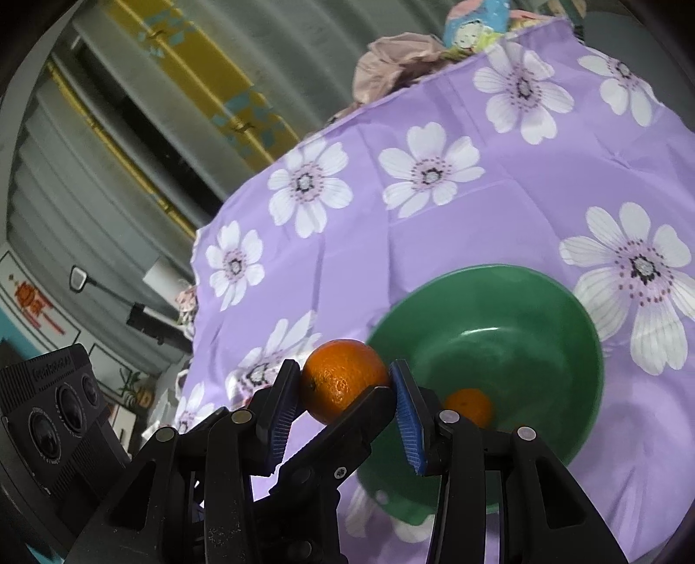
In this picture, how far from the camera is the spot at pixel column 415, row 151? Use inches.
Depth: 20.5 in.
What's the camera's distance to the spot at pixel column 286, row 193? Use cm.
62.2 cm.
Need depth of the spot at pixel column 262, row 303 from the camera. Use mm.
611 mm or so.
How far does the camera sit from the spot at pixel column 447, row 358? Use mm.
It's roughly 258 mm from the lens.
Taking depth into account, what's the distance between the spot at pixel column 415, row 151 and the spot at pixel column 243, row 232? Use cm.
49.8 cm or so.
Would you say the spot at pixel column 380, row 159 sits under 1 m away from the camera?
Yes
